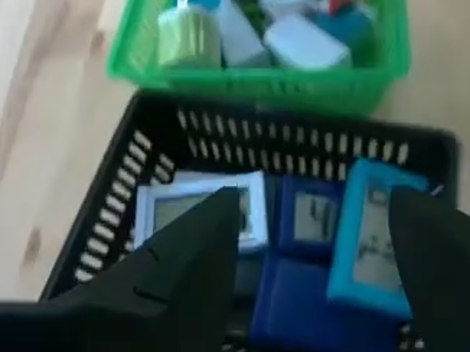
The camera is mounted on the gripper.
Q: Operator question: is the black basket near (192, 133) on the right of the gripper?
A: No.
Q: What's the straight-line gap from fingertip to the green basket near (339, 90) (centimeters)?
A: 13.0 cm.
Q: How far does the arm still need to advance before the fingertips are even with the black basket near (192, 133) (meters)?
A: 0.131 m.
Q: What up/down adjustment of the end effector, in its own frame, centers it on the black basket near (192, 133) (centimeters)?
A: 3.4 cm down.
